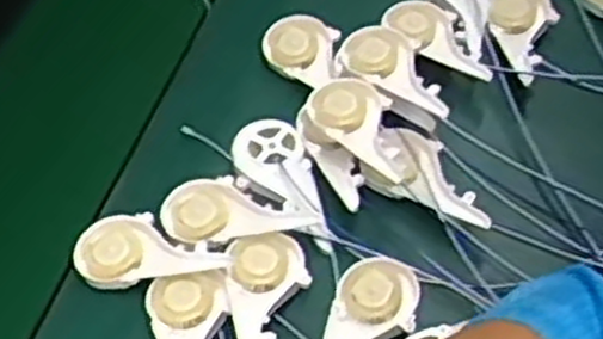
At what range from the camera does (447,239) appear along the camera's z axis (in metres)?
0.52

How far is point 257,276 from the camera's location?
0.51 m

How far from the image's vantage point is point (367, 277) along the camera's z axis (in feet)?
1.64

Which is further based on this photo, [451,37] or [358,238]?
[451,37]

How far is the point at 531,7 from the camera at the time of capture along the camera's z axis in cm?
62.1

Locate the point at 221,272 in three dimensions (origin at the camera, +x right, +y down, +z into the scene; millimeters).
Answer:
(-44, 57, 512)

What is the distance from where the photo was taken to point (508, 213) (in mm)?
540

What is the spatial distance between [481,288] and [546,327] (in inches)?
4.97

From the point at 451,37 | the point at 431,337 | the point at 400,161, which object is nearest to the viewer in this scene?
the point at 431,337

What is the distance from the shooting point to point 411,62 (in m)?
0.58

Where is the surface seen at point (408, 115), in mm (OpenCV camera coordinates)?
(65, -33, 562)

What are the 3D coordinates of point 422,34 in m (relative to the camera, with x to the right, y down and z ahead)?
(0.081, -0.091, 0.620)

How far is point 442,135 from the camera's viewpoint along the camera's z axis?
1.838 feet

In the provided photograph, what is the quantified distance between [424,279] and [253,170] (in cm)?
12.1

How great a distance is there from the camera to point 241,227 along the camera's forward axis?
1.749 feet

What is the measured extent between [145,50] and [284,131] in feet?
0.49

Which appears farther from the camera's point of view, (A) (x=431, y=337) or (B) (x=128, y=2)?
(B) (x=128, y=2)

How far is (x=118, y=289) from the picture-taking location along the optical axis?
0.52m

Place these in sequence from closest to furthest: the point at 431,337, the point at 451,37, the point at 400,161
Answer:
the point at 431,337, the point at 400,161, the point at 451,37

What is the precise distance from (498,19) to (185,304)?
286 millimetres

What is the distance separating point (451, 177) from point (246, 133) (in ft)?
0.42

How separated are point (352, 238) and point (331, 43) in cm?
15.4

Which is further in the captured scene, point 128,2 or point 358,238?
point 128,2
